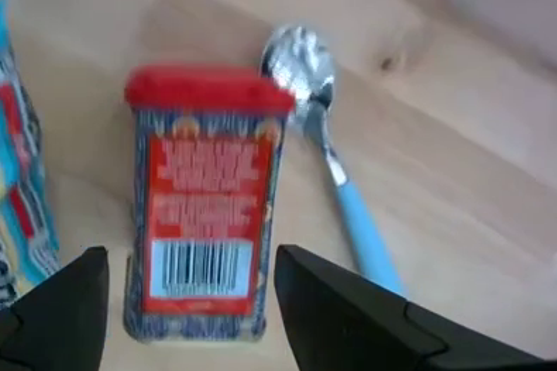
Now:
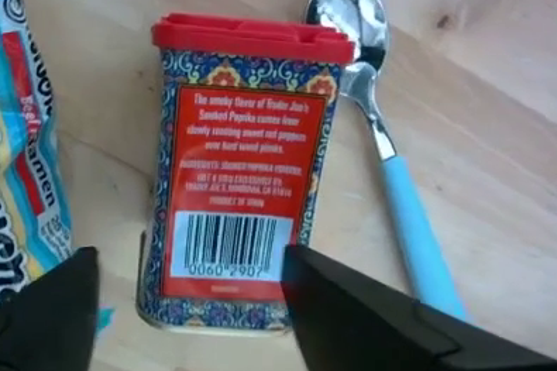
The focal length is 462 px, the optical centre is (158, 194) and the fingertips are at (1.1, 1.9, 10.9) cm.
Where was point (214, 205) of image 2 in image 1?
[184, 234]
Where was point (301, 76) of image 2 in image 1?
[250, 126]
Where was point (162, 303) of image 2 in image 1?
[145, 319]
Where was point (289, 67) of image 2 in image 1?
[240, 118]
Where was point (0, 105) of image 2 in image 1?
out of view
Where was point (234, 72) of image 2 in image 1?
[194, 124]
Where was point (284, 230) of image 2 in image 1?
[246, 253]
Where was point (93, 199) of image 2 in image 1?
[79, 224]
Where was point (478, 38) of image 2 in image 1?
[419, 79]
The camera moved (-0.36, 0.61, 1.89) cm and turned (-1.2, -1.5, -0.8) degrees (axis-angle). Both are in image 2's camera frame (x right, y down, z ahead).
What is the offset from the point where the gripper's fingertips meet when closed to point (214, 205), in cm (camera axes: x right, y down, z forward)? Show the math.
In image 1: (184, 234)
Lens distortion: small
Corrected for the turn = (184, 234) rotated by (1.2, 1.5, 0.8) degrees = (196, 225)
Disparity in y = 225 − 205 = 20 px
Pixels from centre = 225 − 194 = 31 px
Depth = (focal length × move down − pixels from centre × move ahead) / disparity = (462 × 0.61 − 31 × 1.89) / 20 = (281.82 − 58.59) / 20 = 223.23 / 20 = 11.2 cm
Right of the camera = (x − centre x) × depth / focal length = (214 − 158) × 11.2 / 462 = 1.4 cm
Down from the camera = (y − centre y) × depth / focal length = (205 − 194) × 11.2 / 462 = 0.3 cm
Offset = (right, down, depth) − fingertips = (1.4, 0.3, 11.2) − (1.1, 1.9, 10.9) = (0.3, -1.6, 0.3) cm
Between the fingers? maybe
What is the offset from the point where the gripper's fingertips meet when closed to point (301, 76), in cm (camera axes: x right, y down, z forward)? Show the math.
In image 1: (250, 126)
Lens distortion: small
Corrected for the turn = (250, 126) rotated by (1.2, 1.5, 0.8) degrees = (264, 117)
Disparity in y = 117 − 76 = 41 px
Pixels from centre = 117 − 194 = -77 px
Depth = (focal length × move down − pixels from centre × move ahead) / disparity = (462 × 0.61 − (-77) × 1.89) / 41 = (281.82 − (-145.53)) / 41 = 427.35 / 41 = 10.4 cm
Right of the camera = (x − centre x) × depth / focal length = (301 − 158) × 10.4 / 462 = 3.2 cm
Down from the camera = (y − centre y) × depth / focal length = (76 − 194) × 10.4 / 462 = -2.7 cm
Offset = (right, down, depth) − fingertips = (3.2, -2.7, 10.4) − (1.1, 1.9, 10.9) = (2.1, -4.6, -0.5) cm
Between the fingers? no
